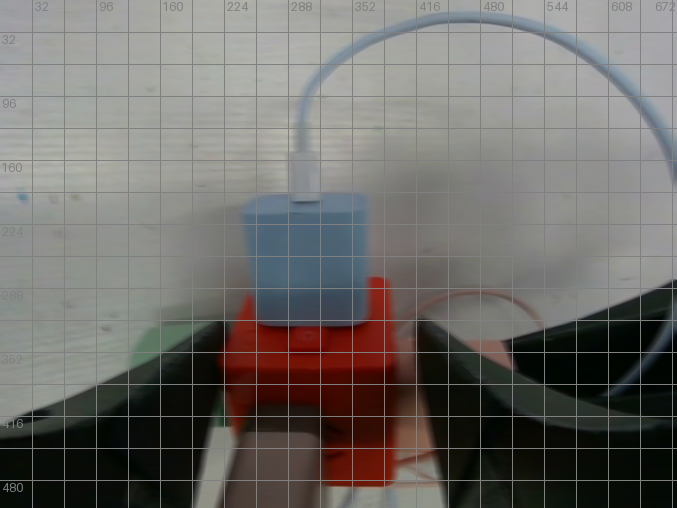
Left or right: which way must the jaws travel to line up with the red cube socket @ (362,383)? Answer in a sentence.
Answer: In the photo, the red cube socket @ (362,383) is found to the right of the gripper.
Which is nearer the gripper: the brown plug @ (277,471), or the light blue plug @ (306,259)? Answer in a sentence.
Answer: Of the two candidates, the brown plug @ (277,471) and the light blue plug @ (306,259), the one nearest the TCP is the light blue plug.
